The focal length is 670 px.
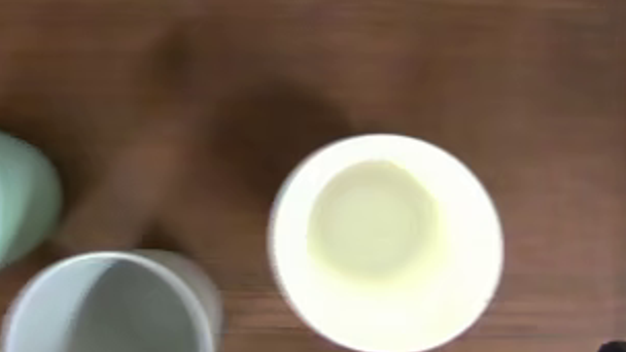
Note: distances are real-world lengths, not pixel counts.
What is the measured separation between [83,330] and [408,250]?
0.501ft

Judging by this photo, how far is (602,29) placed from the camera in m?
0.316

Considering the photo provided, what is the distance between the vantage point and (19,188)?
26.6 cm

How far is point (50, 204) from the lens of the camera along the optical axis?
31.1 centimetres

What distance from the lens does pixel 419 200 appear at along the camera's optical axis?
31.3cm

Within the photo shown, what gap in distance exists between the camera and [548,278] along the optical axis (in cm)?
31.8

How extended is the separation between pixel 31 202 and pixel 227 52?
115mm

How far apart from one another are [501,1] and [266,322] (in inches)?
7.47

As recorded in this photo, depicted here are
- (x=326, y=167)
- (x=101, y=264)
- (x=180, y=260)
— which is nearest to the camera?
(x=326, y=167)

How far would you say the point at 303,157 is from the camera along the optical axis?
12.72 inches

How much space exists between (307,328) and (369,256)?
46mm

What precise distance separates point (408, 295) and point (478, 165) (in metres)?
0.074

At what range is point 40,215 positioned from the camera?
29.5 cm

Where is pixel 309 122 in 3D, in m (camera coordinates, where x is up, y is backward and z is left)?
(0.026, -0.323, 0.002)

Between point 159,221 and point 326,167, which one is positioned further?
point 159,221

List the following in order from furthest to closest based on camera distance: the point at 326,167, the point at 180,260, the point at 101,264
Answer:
the point at 180,260 > the point at 101,264 > the point at 326,167

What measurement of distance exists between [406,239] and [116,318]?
146 mm

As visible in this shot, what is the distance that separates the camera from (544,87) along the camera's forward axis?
0.318m

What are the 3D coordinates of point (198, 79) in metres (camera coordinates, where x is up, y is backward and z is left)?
(0.048, -0.326, 0.057)

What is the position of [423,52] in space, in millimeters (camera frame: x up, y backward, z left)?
(59, -320, -52)

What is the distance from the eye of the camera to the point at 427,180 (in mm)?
288

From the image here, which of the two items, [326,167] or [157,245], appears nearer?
[326,167]
